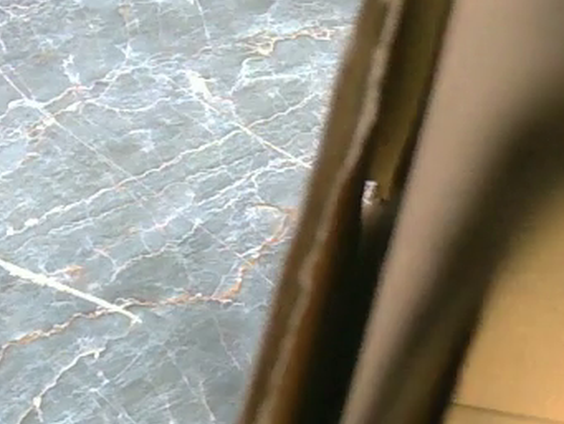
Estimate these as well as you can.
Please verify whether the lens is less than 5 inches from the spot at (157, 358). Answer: No.
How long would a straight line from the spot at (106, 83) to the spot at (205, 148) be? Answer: Approximately 1.7 inches.
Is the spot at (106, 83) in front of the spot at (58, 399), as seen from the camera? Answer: No.
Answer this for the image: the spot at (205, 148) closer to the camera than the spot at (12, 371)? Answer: No.
